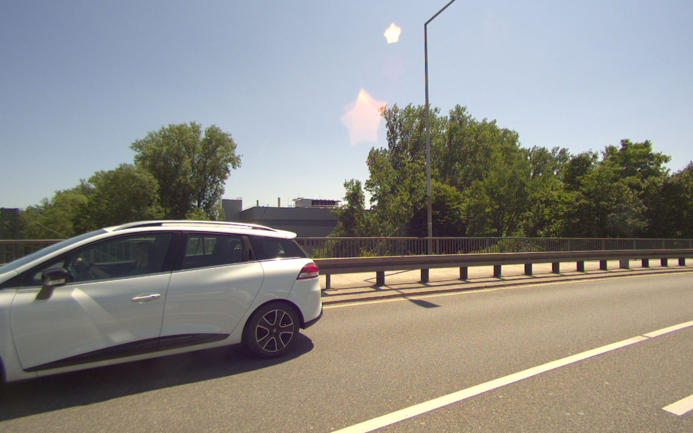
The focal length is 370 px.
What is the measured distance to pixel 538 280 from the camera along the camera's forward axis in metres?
9.95

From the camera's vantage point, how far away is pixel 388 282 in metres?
8.56

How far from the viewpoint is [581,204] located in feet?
92.7

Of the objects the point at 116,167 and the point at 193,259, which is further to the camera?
the point at 116,167

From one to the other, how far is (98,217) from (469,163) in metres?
73.4

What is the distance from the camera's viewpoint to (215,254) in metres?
3.86

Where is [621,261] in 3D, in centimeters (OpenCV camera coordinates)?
(999, 158, 1345)

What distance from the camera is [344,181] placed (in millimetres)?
45663

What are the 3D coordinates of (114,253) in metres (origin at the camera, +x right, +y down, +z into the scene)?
(-2.15, 0.33, 3.48)

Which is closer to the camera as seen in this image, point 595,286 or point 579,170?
point 595,286

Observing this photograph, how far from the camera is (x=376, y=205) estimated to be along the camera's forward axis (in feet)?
140

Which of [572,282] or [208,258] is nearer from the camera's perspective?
[208,258]

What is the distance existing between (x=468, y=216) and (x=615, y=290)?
147 feet

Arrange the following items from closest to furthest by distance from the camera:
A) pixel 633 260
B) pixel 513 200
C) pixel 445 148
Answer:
pixel 633 260 < pixel 513 200 < pixel 445 148

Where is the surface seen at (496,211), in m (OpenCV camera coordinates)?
(17.55, -0.49, 43.27)

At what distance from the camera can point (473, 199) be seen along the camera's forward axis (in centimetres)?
4578

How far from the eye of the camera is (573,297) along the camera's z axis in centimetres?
754

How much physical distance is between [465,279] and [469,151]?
65424 millimetres

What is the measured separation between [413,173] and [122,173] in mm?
57476

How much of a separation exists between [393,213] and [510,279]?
42149mm

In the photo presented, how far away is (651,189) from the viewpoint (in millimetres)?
26085

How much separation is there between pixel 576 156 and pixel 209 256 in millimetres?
35344

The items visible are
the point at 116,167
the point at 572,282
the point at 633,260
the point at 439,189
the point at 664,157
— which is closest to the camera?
the point at 572,282
